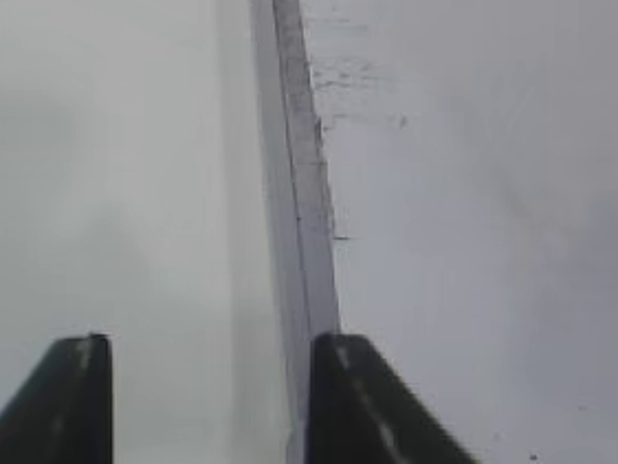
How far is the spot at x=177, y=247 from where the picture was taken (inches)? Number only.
14.2
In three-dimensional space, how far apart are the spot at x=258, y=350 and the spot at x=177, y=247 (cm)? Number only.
4.6
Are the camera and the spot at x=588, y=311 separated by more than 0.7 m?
no
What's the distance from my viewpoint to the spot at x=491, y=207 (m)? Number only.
0.379
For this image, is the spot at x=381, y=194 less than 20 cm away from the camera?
no
